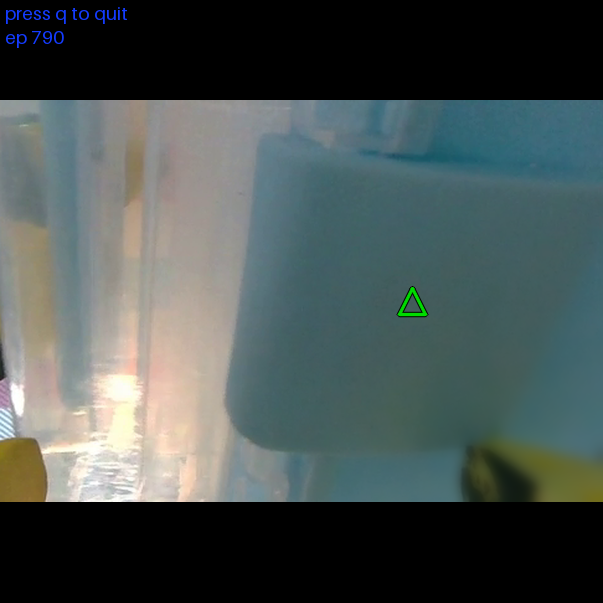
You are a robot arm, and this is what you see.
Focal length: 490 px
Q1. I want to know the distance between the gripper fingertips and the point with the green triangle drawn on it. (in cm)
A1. 4.4 centimeters

